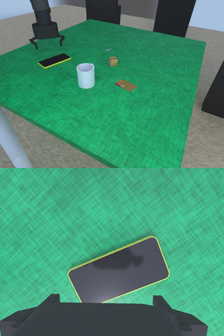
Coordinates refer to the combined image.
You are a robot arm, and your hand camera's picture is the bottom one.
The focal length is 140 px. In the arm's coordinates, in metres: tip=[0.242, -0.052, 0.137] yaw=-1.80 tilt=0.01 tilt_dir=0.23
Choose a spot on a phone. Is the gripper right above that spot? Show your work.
Phone: pixel (120, 271)
Where the gripper would land: (108, 276)
Offset right in the image ≈ 0.018 m
Offset up in the image ≈ 0.007 m
Image right, in the arm's axes = (cos(yaw), sin(yaw)) = (cos(-1.80), sin(-1.80)) = (-0.227, -0.974)
Image up, in the arm's axes = (-sin(yaw), cos(yaw)) = (0.974, -0.227)
Move = offset right * image right + offset up * image up = 0.018 * (-0.227, -0.974) + 0.007 * (0.974, -0.227) = (0.003, -0.019) m
Target = tip + move = (0.242, -0.052) + (0.003, -0.019) = (0.245, -0.071) m
Distance to move = sqrt(0.003^2 + (-0.019)^2) = 0.019 m
Lined up (within 0.02 m)? 0.019 < 0.02, so yes
